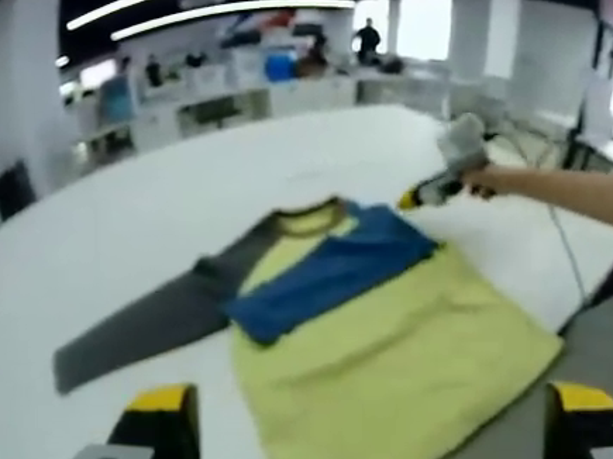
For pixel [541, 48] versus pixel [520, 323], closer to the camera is pixel [520, 323].
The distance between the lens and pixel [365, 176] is 67.3 centimeters.
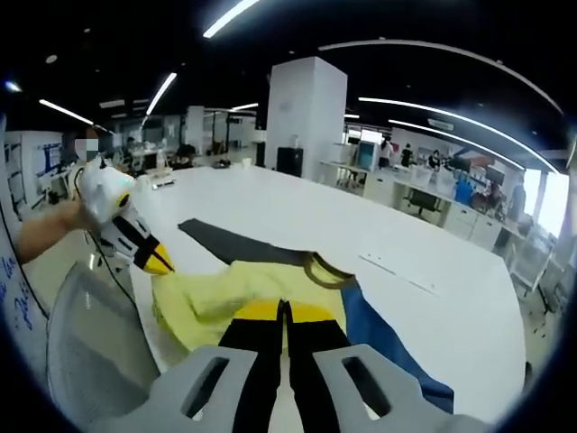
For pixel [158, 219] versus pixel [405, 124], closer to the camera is pixel [158, 219].
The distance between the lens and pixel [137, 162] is 388.3 centimeters.
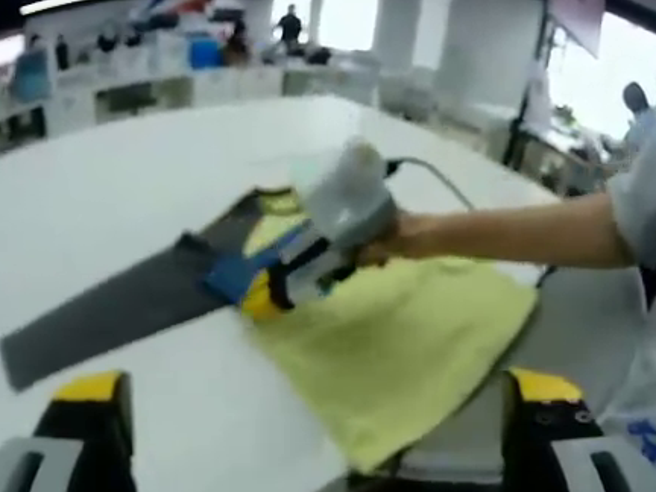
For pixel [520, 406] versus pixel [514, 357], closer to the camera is pixel [520, 406].
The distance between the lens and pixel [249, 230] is 46.9 centimeters.
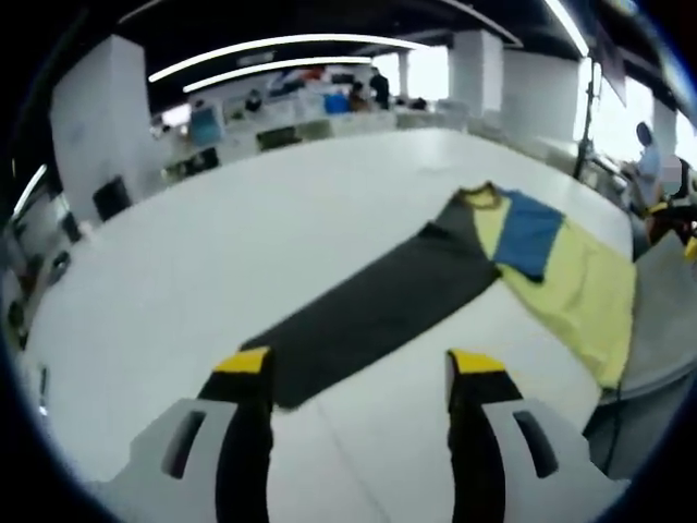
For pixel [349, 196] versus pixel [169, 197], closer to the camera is pixel [349, 196].
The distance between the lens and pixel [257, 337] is 21.8 centimeters.
